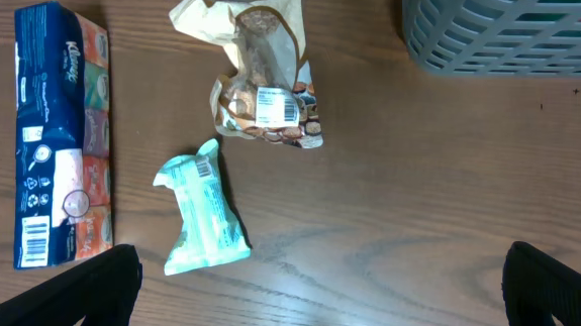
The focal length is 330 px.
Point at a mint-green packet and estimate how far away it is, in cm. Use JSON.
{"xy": [210, 245], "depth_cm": 32.8}
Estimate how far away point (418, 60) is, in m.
0.330
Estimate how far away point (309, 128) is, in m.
0.359
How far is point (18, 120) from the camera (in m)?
0.323
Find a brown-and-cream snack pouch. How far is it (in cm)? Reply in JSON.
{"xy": [239, 13], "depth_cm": 33.5}
